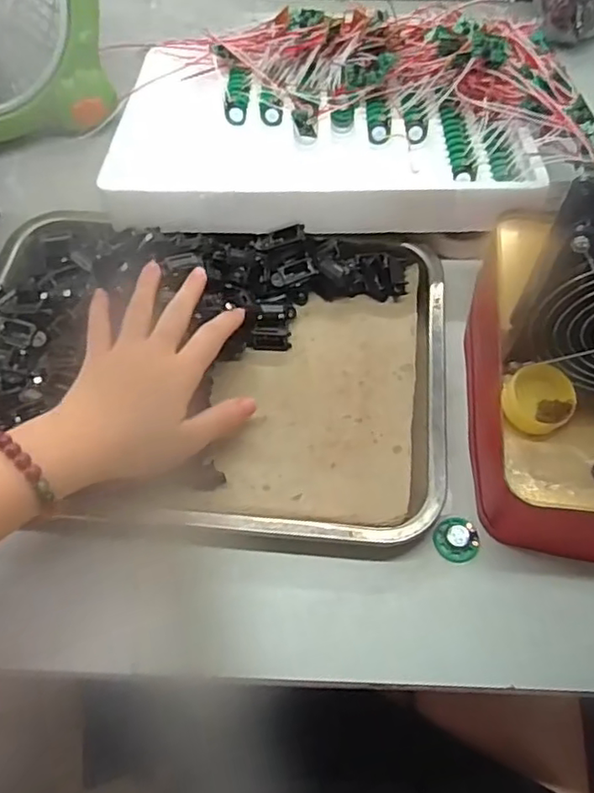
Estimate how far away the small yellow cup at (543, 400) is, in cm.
35.3
